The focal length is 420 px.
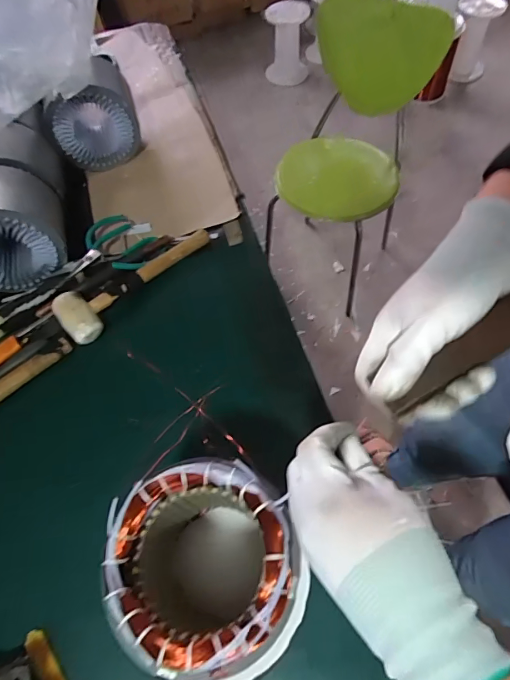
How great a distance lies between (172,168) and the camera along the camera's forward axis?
2.709ft

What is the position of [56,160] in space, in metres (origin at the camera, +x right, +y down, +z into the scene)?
(-0.362, -0.328, 0.764)

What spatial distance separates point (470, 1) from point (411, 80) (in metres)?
1.445

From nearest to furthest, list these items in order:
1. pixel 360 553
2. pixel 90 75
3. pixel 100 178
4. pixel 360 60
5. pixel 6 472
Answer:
pixel 360 553 → pixel 6 472 → pixel 90 75 → pixel 100 178 → pixel 360 60

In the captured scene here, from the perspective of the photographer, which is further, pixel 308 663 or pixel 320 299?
pixel 320 299

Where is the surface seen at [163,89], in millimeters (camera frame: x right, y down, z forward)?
(-205, -564, 942)

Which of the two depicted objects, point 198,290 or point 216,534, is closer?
point 216,534

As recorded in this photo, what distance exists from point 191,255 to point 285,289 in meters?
0.948

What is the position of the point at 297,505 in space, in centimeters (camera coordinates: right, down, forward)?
(2.7, 10.6, 26.8)

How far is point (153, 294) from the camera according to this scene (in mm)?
634

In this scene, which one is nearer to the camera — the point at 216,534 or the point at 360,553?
the point at 360,553

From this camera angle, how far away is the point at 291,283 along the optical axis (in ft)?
5.230

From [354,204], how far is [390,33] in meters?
0.466

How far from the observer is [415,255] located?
1.665 meters

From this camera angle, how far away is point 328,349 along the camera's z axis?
1433 millimetres

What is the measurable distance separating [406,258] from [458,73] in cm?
126.0

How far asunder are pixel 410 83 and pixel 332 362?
34.56 inches

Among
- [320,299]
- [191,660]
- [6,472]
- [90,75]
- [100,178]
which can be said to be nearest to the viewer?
[191,660]

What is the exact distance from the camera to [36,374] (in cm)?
58.2

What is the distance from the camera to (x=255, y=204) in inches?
71.57

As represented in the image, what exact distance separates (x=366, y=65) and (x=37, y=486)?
1.319 metres

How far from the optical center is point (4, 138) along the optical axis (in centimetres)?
69.8

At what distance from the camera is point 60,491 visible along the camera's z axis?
0.592 metres
